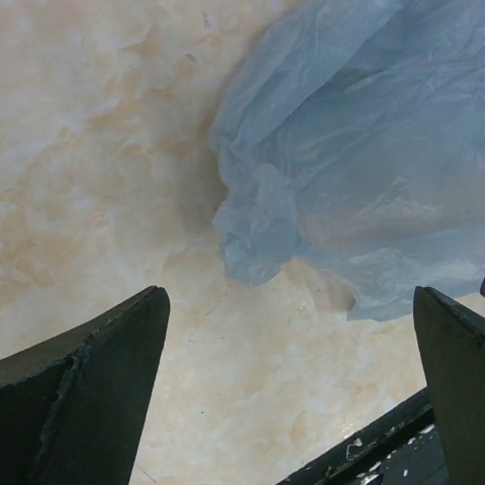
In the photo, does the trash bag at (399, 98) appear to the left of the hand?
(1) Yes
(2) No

2

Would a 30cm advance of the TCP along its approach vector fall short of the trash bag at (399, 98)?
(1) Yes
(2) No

2

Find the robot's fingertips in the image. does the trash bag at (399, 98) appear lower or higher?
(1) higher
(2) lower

1

